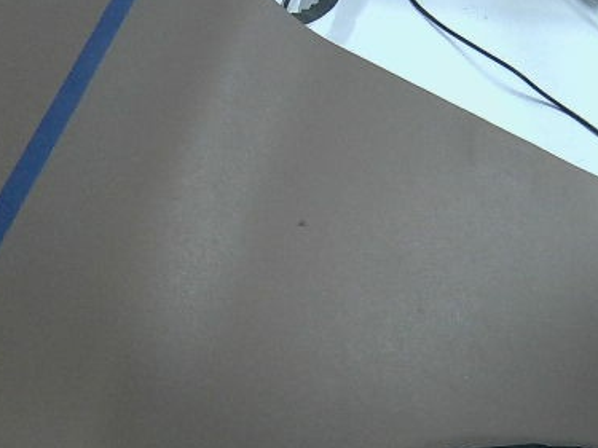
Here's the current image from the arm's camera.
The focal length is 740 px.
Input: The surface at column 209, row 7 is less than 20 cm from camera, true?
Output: No.
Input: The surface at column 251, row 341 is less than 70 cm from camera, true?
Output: Yes.
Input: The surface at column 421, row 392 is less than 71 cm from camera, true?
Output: Yes.
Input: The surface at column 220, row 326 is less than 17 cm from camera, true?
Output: No.
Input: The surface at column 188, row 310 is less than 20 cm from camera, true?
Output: No.
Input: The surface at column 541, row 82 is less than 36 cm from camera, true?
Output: No.
